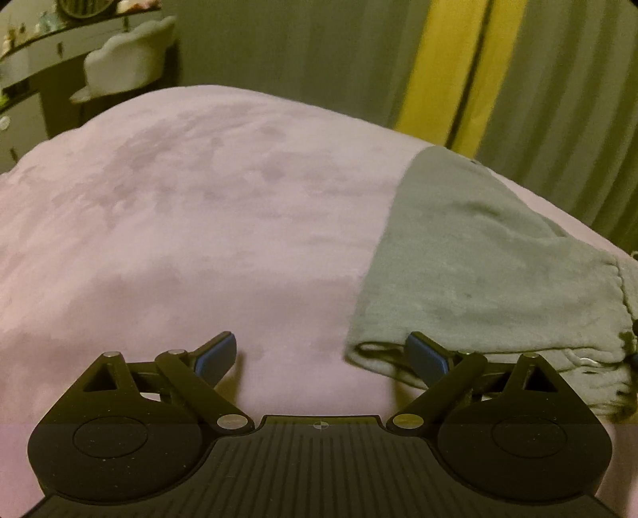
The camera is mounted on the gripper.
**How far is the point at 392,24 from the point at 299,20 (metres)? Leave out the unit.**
0.373

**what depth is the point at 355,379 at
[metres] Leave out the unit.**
0.175

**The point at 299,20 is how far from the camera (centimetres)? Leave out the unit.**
90.0

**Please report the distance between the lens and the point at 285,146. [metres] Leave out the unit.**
0.355

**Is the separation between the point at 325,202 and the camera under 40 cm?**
yep

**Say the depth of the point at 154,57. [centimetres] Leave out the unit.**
100.0

